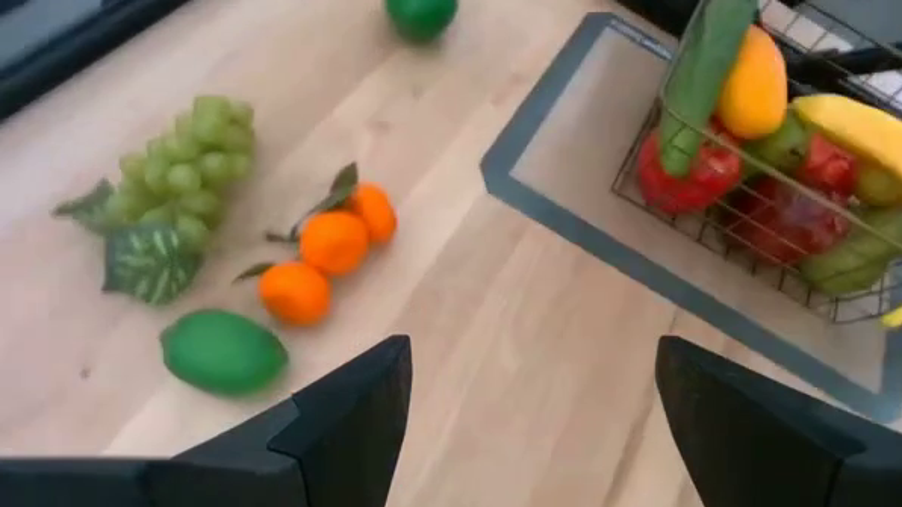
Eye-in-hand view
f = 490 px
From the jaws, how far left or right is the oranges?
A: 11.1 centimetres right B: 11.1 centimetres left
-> B
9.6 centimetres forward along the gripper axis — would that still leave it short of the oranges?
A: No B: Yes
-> B
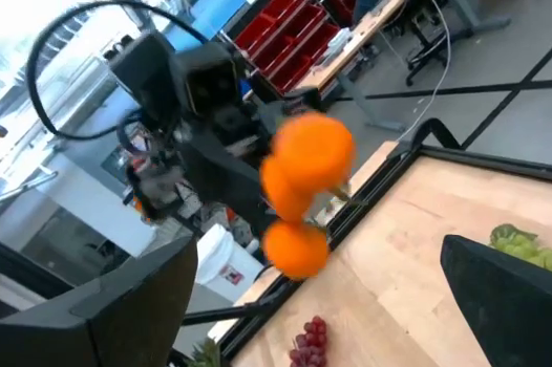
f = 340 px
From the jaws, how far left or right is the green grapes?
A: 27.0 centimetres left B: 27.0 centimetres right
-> B
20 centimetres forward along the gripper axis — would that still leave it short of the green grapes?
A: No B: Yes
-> B
